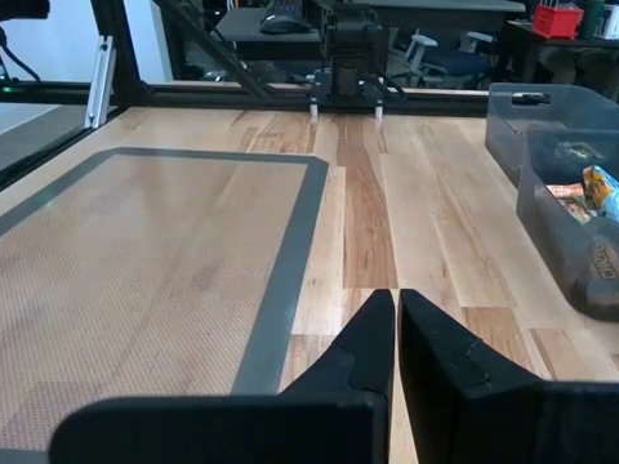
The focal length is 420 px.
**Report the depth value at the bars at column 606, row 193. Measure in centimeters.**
about 33.4cm

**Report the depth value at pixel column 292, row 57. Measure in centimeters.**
about 106.5cm

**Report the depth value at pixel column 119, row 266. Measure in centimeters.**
about 36.0cm

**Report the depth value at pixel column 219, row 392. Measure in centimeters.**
about 25.0cm

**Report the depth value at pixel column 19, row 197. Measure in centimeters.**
about 46.8cm

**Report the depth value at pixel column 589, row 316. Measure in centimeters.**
about 28.7cm

